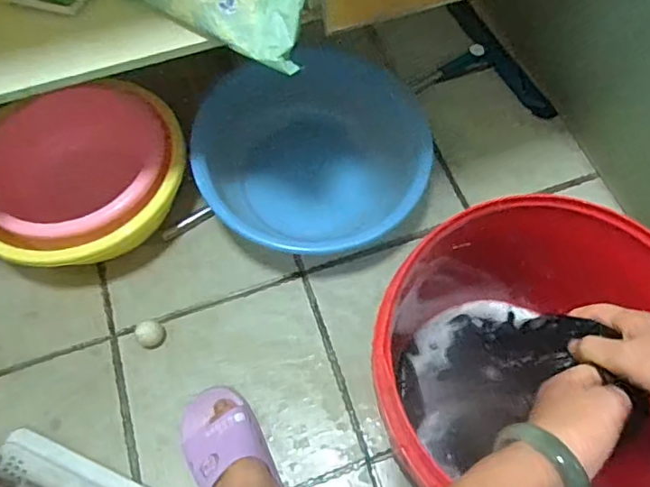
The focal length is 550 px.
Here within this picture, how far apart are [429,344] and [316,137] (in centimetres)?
42.1

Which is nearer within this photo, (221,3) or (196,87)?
(221,3)

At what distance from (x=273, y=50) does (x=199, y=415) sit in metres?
0.494

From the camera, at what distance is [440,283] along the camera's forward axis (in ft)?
2.433

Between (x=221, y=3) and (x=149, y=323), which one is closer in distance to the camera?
(x=221, y=3)

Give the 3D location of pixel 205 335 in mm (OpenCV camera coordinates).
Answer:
(-183, 143, 858)

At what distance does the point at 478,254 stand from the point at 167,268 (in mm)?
504

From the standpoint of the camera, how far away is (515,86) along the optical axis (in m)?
1.049

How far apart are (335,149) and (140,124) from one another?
1.066 ft

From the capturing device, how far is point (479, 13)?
43.72 inches

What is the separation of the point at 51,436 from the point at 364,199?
58.8 cm

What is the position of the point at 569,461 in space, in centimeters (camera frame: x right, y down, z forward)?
(14.1, 12.6, 30.6)

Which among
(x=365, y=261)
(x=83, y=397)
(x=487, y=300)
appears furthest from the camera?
(x=365, y=261)

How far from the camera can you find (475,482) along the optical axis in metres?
0.303

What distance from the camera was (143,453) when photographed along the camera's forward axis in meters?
0.788

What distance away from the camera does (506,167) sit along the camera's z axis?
0.983 meters

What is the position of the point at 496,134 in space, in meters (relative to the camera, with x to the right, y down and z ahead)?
(0.322, -0.205, 1.007)

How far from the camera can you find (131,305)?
0.889 meters

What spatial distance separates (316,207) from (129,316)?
1.133 feet

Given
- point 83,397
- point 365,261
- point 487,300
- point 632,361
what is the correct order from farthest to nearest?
point 365,261
point 83,397
point 487,300
point 632,361

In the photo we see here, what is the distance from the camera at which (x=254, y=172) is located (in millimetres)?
921

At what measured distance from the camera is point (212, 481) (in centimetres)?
70.6

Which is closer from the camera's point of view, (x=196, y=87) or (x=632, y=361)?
(x=632, y=361)
